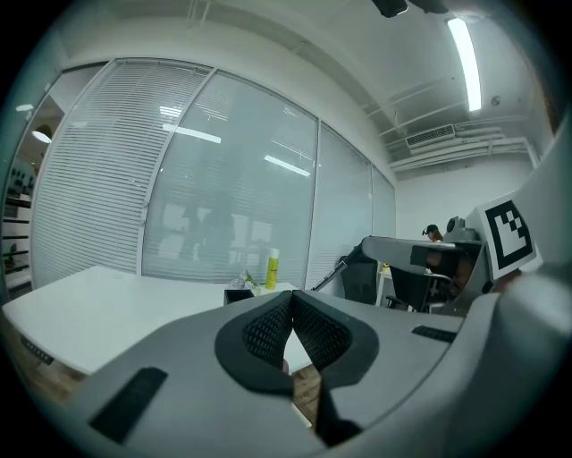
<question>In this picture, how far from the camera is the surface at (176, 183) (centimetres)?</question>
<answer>~58.2 cm</answer>
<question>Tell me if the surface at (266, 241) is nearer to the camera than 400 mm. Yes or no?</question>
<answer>no</answer>
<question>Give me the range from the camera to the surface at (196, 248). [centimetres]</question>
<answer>~63.9 cm</answer>
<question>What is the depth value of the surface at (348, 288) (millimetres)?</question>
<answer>~1117 mm</answer>
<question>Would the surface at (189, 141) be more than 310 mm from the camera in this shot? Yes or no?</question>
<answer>yes</answer>
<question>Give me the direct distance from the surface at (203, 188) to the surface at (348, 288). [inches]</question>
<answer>~53.8 in</answer>
